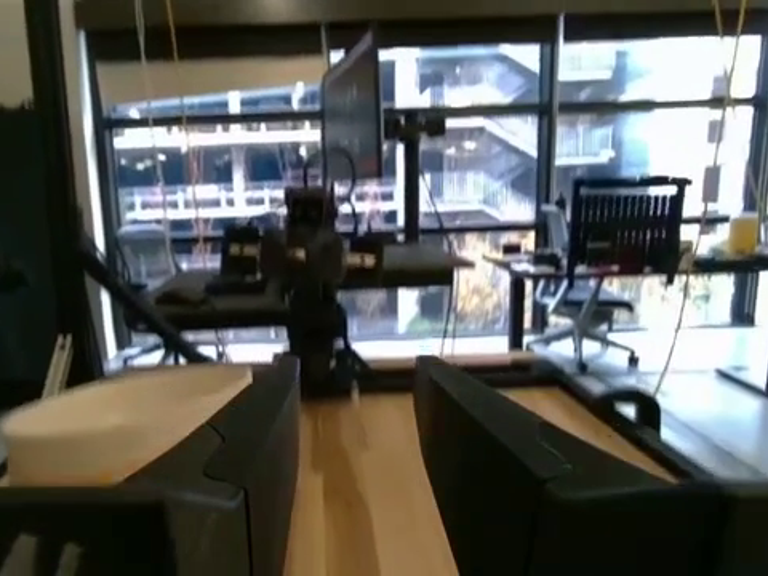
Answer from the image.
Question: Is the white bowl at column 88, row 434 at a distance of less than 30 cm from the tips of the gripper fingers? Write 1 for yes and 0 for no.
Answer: 1

